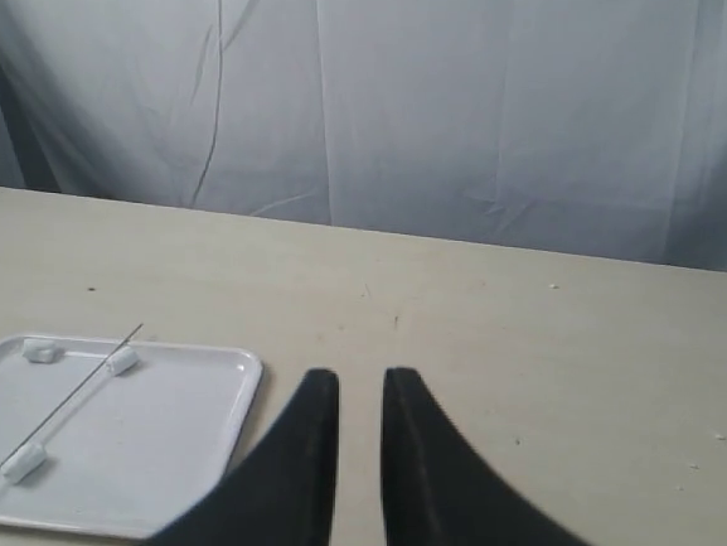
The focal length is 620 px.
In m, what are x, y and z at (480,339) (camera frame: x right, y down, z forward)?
(0.117, 0.066, 0.623)

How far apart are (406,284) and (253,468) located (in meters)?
0.628

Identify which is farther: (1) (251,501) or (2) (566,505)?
(2) (566,505)

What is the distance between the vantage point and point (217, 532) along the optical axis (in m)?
0.067

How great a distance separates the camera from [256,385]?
55.8 centimetres

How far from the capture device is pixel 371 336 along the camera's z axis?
0.628 meters

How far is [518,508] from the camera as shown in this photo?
7.4 centimetres

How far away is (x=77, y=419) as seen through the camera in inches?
20.86

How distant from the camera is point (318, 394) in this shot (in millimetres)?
104

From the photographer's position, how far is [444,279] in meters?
0.716

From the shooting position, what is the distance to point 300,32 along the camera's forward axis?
2.663 feet

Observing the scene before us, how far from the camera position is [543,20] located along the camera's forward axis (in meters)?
0.719

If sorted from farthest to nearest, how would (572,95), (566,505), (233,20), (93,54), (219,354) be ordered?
(93,54)
(233,20)
(572,95)
(219,354)
(566,505)

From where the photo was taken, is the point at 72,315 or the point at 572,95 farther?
the point at 572,95

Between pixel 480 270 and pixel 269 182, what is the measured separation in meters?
0.396

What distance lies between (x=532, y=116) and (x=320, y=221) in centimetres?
36.0

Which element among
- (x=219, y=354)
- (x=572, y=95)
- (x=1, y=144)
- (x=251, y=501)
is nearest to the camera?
(x=251, y=501)

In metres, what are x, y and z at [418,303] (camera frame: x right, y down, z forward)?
(0.060, 0.033, 0.676)

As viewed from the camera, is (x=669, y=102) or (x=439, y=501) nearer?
(x=439, y=501)

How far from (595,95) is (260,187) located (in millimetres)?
505

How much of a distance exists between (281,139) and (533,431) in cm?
57.8

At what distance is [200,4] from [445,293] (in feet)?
1.680

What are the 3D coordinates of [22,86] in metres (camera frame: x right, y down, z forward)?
(-0.551, -0.301, 1.000)
